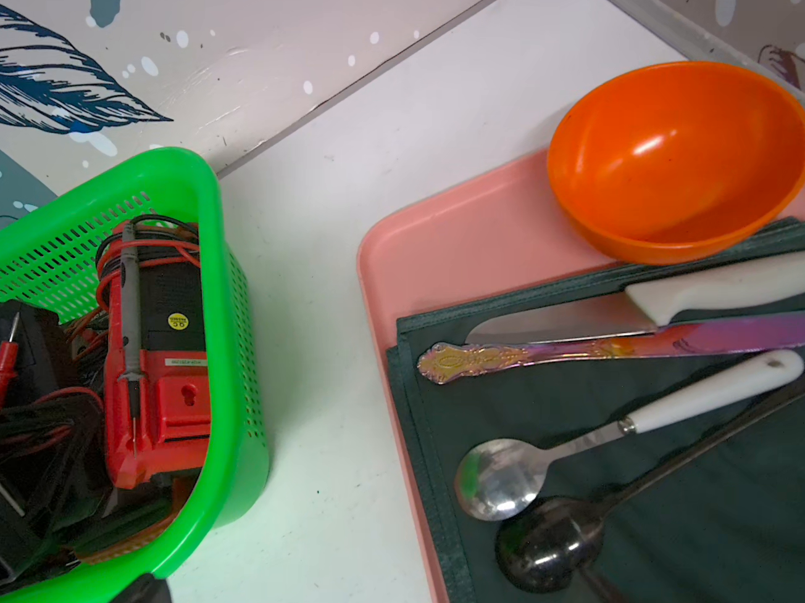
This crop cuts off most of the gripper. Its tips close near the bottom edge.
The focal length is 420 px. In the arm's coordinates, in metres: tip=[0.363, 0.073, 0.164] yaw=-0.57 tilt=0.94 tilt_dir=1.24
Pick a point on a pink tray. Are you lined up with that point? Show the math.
Pink tray: pixel (488, 239)
Where the gripper would land if lowered straight down: (452, 578)
Offset right in the picture ≈ 0.041 m
Offset up in the picture ≈ 0.200 m
Picture right, in the arm's axes = (cos(yaw), sin(yaw)) = (cos(-0.57), sin(-0.57)) = (0.842, -0.540)
Picture up, in the arm's axes = (-sin(yaw), cos(yaw)) = (0.540, 0.842)
Move = offset right · picture right + offset up · picture up = 0.041 · (0.842, -0.540) + 0.200 · (0.540, 0.842) = (0.143, 0.146) m
Target = tip + move = (0.363, 0.073) + (0.143, 0.146) = (0.506, 0.219) m
Distance to move = √(0.143² + 0.146²) = 0.204 m
Lined up (within 0.02 m)? 0.204 ≥ 0.02, so no
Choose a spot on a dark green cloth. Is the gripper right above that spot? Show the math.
Dark green cloth: pixel (784, 555)
Where the gripper would land if lowered straight down: (452, 578)
Offset right in the picture ≈ 0.144 m
Offset up in the picture ≈ 0.010 m
Picture right, in the arm's axes = (cos(yaw), sin(yaw)) = (cos(-0.57), sin(-0.57)) = (0.842, -0.540)
Picture up, in the arm's axes = (-sin(yaw), cos(yaw)) = (0.540, 0.842)
Move = offset right · picture right + offset up · picture up = 0.144 · (0.842, -0.540) + 0.010 · (0.540, 0.842) = (0.127, -0.069) m
Target = tip + move = (0.363, 0.073) + (0.127, -0.069) = (0.490, 0.004) m
Distance to move = √(0.127² + (-0.069)²) = 0.145 m
Lined up (within 0.02 m)? 0.145 ≥ 0.02, so no
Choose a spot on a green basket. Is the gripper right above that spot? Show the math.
Green basket: pixel (35, 262)
Where the gripper would land if lowered straight down: (452, 578)
Offset right in the picture ≈ -0.303 m
Offset up in the picture ≈ 0.208 m
Picture right, in the arm's axes = (cos(yaw), sin(yaw)) = (cos(-0.57), sin(-0.57)) = (0.842, -0.540)
Picture up, in the arm's axes = (-sin(yaw), cos(yaw)) = (0.540, 0.842)
Move = offset right · picture right + offset up · picture up = -0.303 · (0.842, -0.540) + 0.208 · (0.540, 0.842) = (-0.143, 0.339) m
Target = tip + move = (0.363, 0.073) + (-0.143, 0.339) = (0.220, 0.412) m
Distance to move = √((-0.143)² + 0.339²) = 0.368 m
Lined up (within 0.02 m)? 0.368 ≥ 0.02, so no
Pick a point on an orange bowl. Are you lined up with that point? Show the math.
Orange bowl: pixel (681, 151)
Where the gripper would land if lowered straight down: (452, 578)
Offset right in the picture ≈ 0.149 m
Offset up in the picture ≈ 0.203 m
Picture right, in the arm's axes = (cos(yaw), sin(yaw)) = (cos(-0.57), sin(-0.57)) = (0.842, -0.540)
Picture up, in the arm's axes = (-sin(yaw), cos(yaw)) = (0.540, 0.842)
Move = offset right · picture right + offset up · picture up = 0.149 · (0.842, -0.540) + 0.203 · (0.540, 0.842) = (0.235, 0.090) m
Target = tip + move = (0.363, 0.073) + (0.235, 0.090) = (0.598, 0.163) m
Distance to move = √(0.235² + 0.090²) = 0.252 m
Lined up (within 0.02 m)? 0.252 ≥ 0.02, so no
